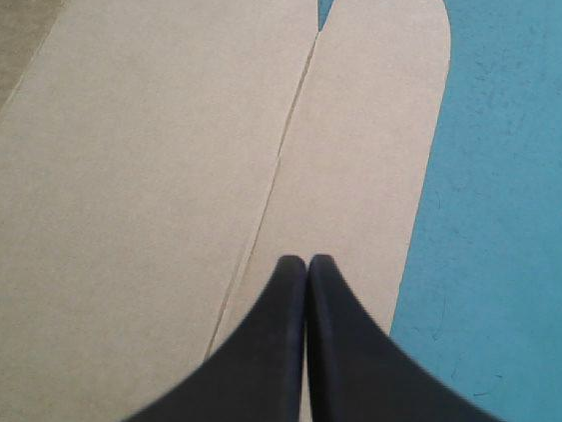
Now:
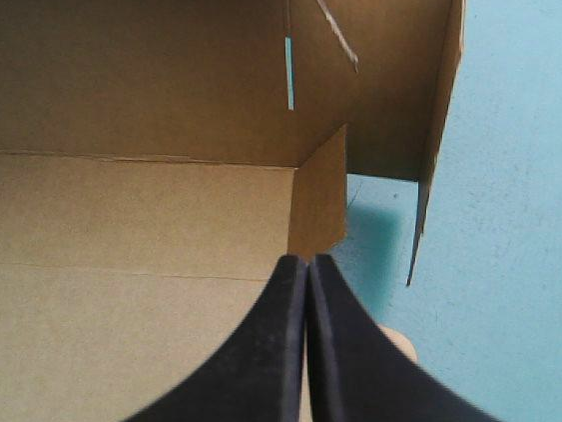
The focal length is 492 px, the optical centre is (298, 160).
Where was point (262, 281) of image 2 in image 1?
[236, 176]
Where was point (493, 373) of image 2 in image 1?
[504, 260]
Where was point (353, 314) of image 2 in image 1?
on the gripper
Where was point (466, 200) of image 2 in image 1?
[473, 72]
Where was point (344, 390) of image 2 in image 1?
on the gripper
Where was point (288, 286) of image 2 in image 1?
on the gripper
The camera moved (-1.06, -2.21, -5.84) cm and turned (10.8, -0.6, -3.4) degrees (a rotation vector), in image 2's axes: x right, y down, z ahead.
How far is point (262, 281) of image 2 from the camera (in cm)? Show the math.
Same point in image 1: (236, 176)
Lens distortion: small
Corrected for the turn = (236, 176) rotated by (-10.8, 0.6, 3.4) degrees = (236, 267)
Parallax in x = 236 - 262 = -26 px
Pixels from centre = 236 - 298 = -62 px
Depth = (focal length · move right - pixels from centre · move ahead) / parallax = (492 · (-1.06) - (-62) · (-5.84)) / (-26) = (-521.52 - 362.08) / (-26) = -883.6 / (-26) = 34.0 cm
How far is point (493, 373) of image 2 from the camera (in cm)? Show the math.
Same point in image 1: (504, 260)
Lens distortion: small
Corrected for the turn = (504, 260) rotated by (-10.8, 0.6, 3.4) degrees = (513, 376)
Parallax in x = 513 - 493 = 20 px
Pixels from centre = 513 - 298 = 215 px
Depth = (focal length · move right - pixels from centre · move ahead) / parallax = (492 · (-1.06) - 215 · (-5.84)) / 20 = (-521.52 - (-1255.6)) / 20 = 734.08 / 20 = 36.7 cm
